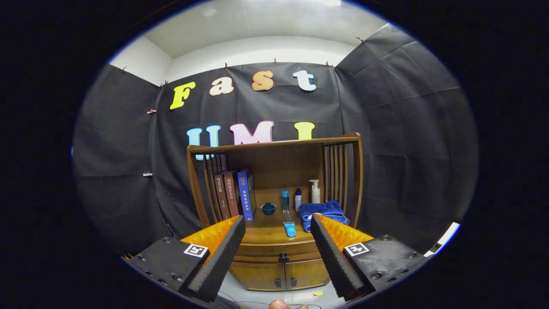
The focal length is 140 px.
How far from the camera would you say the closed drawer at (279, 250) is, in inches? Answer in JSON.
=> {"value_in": 16.1}
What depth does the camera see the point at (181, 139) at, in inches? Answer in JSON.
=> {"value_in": 40.1}
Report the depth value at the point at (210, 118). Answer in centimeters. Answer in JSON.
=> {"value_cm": 104.8}
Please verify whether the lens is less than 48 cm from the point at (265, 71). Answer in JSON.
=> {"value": false}
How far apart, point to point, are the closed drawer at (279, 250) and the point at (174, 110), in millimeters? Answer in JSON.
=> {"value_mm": 1489}
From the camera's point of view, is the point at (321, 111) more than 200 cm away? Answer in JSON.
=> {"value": false}
